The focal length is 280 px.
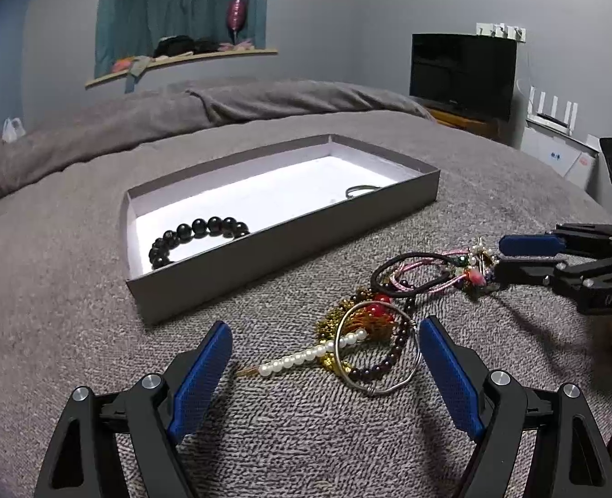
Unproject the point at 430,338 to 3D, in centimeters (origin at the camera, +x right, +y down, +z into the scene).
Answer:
(4.9, 3.6, 9.9)

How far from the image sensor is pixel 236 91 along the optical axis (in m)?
0.694

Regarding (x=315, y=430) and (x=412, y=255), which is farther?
(x=412, y=255)

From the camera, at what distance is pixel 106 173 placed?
44.9cm

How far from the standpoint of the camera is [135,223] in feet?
0.852

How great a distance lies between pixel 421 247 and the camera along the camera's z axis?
203 millimetres

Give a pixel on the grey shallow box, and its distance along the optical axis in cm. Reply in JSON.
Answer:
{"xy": [282, 245], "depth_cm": 17.8}

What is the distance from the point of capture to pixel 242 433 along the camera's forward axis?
0.322ft

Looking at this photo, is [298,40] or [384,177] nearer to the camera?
[384,177]

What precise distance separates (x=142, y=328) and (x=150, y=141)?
2.169 feet

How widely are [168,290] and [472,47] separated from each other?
164.3 centimetres

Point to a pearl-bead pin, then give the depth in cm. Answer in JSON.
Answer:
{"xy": [306, 355], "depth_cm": 12.4}

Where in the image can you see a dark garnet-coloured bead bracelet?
[385, 364]

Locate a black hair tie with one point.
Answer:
[410, 275]

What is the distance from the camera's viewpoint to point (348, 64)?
219.3 centimetres

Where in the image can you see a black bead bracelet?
[197, 232]

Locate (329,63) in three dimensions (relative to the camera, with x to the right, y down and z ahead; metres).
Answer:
(0.189, -1.715, 2.157)

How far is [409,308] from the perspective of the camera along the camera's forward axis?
0.150 metres

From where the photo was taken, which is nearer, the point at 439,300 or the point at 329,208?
the point at 439,300

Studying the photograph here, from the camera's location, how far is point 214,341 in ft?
0.323

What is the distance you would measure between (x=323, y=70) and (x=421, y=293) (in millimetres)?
2617

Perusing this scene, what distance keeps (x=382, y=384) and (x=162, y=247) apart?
0.621 feet
